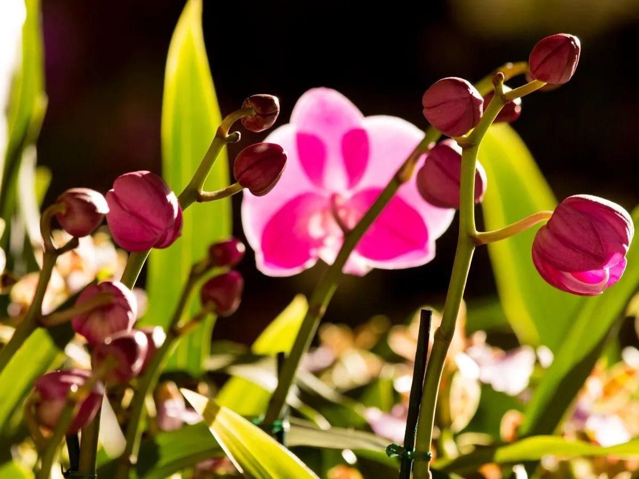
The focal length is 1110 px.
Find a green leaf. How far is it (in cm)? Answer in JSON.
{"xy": [513, 252], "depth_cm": 56.2}
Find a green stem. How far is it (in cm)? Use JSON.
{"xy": [333, 281], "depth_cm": 36.9}
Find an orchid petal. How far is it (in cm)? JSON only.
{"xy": [331, 134], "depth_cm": 41.7}
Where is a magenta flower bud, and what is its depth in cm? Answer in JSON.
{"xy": [583, 245], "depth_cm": 31.5}
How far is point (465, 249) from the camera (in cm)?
31.8
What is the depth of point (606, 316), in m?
0.429
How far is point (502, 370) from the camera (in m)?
0.466
